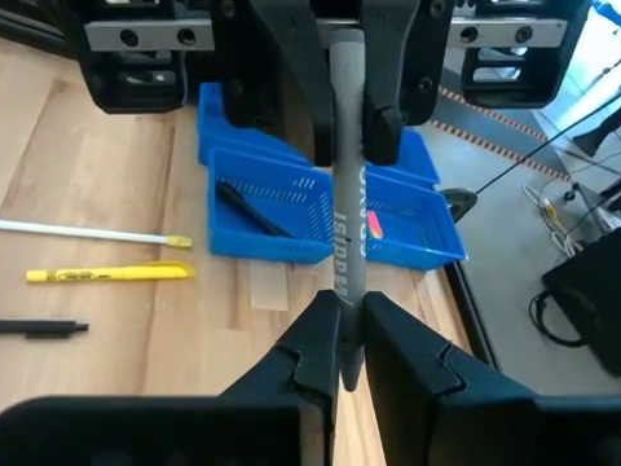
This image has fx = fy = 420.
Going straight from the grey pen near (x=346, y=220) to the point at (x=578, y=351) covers 246.9 cm.
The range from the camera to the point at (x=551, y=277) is 221.1 cm.
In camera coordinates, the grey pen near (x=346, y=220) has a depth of 9.8 cm.
